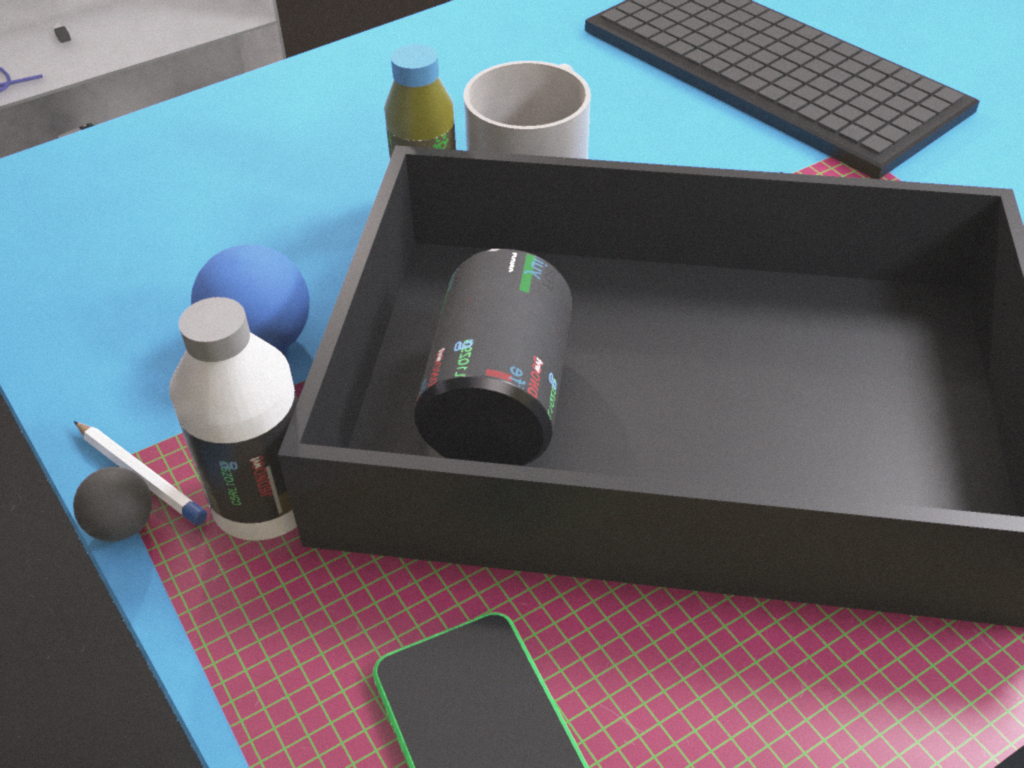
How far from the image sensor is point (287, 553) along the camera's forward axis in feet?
1.847

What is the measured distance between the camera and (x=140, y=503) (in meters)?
0.554

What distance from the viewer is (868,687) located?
506mm

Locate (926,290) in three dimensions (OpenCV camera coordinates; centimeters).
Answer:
(26.7, -6.0, 69.4)

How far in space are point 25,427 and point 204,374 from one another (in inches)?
7.67

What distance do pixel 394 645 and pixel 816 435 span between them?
0.264 metres

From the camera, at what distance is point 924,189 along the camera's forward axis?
649mm

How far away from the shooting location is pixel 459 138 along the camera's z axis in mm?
827

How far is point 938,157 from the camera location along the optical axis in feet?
2.627

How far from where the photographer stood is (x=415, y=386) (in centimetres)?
64.1

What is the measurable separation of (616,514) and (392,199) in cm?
26.2

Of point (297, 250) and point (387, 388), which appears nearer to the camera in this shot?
point (387, 388)

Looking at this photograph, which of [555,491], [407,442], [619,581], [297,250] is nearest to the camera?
[555,491]

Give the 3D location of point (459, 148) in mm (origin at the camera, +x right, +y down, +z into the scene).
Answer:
(-40, -179, 818)

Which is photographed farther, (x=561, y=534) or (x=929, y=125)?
(x=929, y=125)

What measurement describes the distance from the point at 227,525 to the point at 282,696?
102 mm

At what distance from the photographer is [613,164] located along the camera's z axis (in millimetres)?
671
